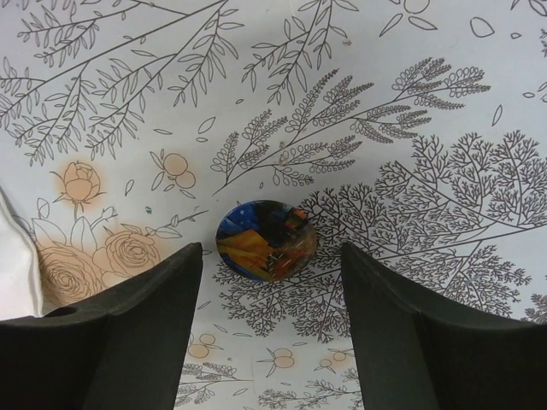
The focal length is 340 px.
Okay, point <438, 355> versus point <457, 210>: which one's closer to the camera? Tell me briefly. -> point <438, 355>
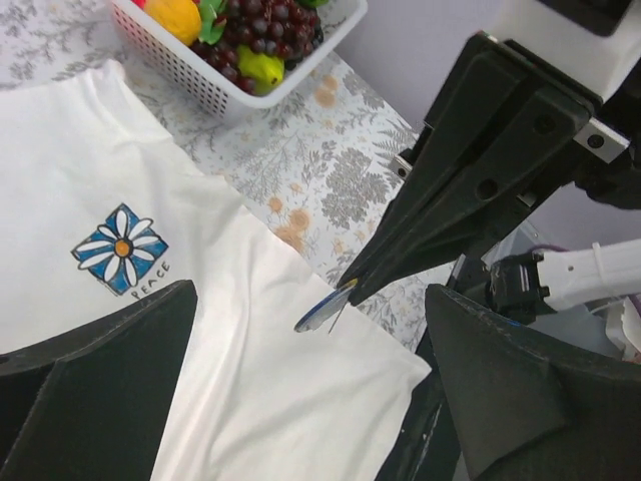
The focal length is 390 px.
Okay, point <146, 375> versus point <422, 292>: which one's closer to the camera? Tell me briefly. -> point <146, 375>
